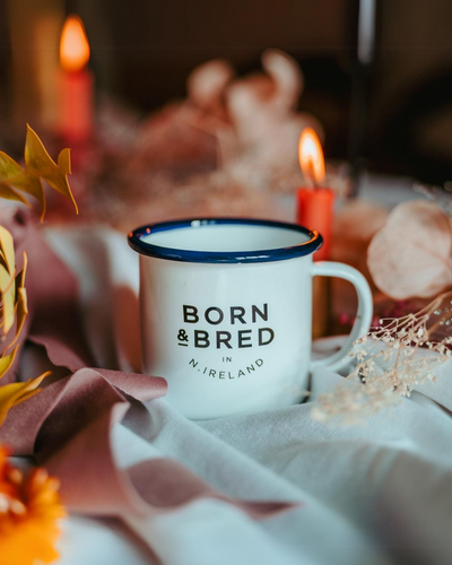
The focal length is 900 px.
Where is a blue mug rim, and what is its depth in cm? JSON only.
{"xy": [223, 255], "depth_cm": 38.2}
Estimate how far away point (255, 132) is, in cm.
73.8
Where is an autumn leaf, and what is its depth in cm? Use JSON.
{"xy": [48, 165], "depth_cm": 37.1}
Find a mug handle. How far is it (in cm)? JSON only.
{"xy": [359, 314], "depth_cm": 42.7}
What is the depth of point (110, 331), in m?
0.477
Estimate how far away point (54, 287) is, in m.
0.513
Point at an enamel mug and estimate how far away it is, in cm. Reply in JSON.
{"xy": [233, 311], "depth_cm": 39.0}
